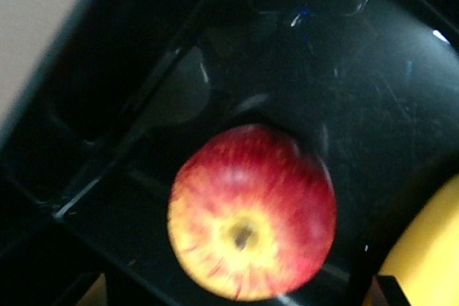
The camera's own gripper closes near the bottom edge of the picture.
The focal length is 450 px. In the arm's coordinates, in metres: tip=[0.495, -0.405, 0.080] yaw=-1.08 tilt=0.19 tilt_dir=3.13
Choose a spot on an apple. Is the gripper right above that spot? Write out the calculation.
Apple: pixel (252, 210)
Where the gripper would land: (245, 271)
Error right in the picture ≈ 0.004 m
Error up in the picture ≈ 0.026 m
Picture right, in the arm's axes = (cos(yaw), sin(yaw)) = (cos(-1.08), sin(-1.08)) = (0.471, -0.882)
Picture up, in the arm's axes = (-sin(yaw), cos(yaw)) = (0.882, 0.471)
Move = error right × picture right + error up × picture up = 0.004 × (0.471, -0.882) + 0.026 × (0.882, 0.471) = (0.025, 0.009) m
Target = tip + move = (0.495, -0.405) + (0.025, 0.009) = (0.520, -0.396) m
Length of the move = √(0.025² + 0.009²) = 0.027 m
Lined up (within 0.02 m)? 0.027 ≥ 0.02, so no
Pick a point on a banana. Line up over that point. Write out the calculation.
Banana: pixel (453, 243)
Where the gripper would land: (245, 271)
Error right in the picture ≈ 0.091 m
Error up in the picture ≈ -0.002 m
Picture right, in the arm's axes = (cos(yaw), sin(yaw)) = (cos(-1.08), sin(-1.08)) = (0.471, -0.882)
Picture up, in the arm's axes = (-sin(yaw), cos(yaw)) = (0.882, 0.471)
Move = error right × picture right + error up × picture up = 0.091 × (0.471, -0.882) + (-0.002) × (0.882, 0.471) = (0.041, -0.081) m
Target = tip + move = (0.495, -0.405) + (0.041, -0.081) = (0.536, -0.486) m
Length of the move = √(0.041² + (-0.081)²) = 0.091 m
Lined up already (within 0.02 m)? 0.091 ≥ 0.02, so no
